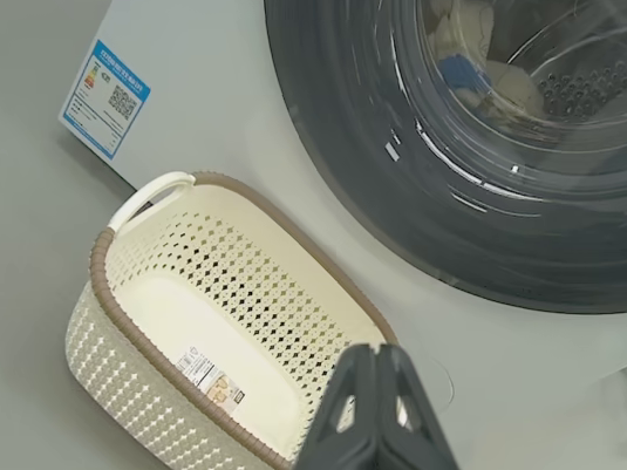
Checking the spot at column 61, row 349 against the spot at column 114, row 374, the farther from the camera turns out to be the spot at column 61, row 349.
The Euclidean distance from the spot at column 298, row 130 to the spot at column 505, row 101 measures 180 mm.
From where the picture was taken, the spot at column 472, row 409 is about 626 mm away.
Relative to the camera, the spot at column 124, row 95 sits at a depth of 597 mm.
The photo places the spot at column 298, row 130 at a depth of 504 mm.
Looking through the camera, the spot at column 505, row 101 is about 490 mm away.
The direct distance between the spot at column 61, row 349 and the spot at column 124, row 95 works out to 252 mm.
